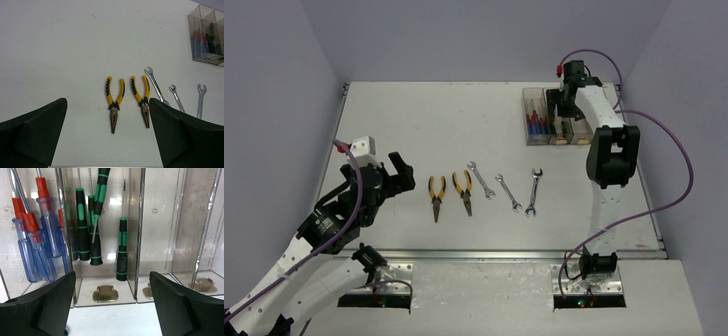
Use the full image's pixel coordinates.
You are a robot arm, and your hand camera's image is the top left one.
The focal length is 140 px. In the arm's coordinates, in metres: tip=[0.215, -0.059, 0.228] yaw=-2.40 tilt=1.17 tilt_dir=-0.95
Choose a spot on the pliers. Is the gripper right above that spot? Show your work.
Pliers: pixel (114, 109)
Going straight down, the gripper lands at: (88, 114)
Gap right in the image ≈ 0.071 m
Gap up in the image ≈ 0.015 m
Image right, in the arm's axes = (cos(yaw), sin(yaw)) = (cos(-2.40), sin(-2.40)) = (-0.737, -0.675)
Image up, in the arm's axes = (-sin(yaw), cos(yaw)) = (0.675, -0.737)
Move = gap right * image right + gap up * image up = 0.071 * (-0.737, -0.675) + 0.015 * (0.675, -0.737) = (-0.042, -0.059) m
New position = tip + move = (0.215, -0.059) + (-0.042, -0.059) = (0.173, -0.118) m
Length of the move = sqrt((-0.042)^2 + (-0.059)^2) = 0.072 m
Lined up (within 0.02 m)? 0.072 >= 0.02, so no
